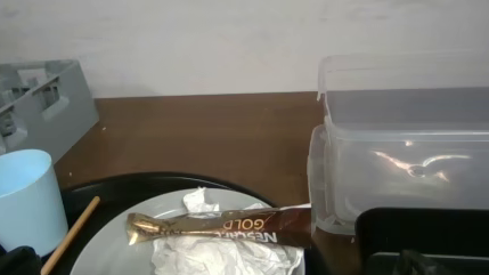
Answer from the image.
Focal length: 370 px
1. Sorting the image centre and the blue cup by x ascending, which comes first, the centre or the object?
The object.
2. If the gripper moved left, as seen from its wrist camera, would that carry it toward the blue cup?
Yes.
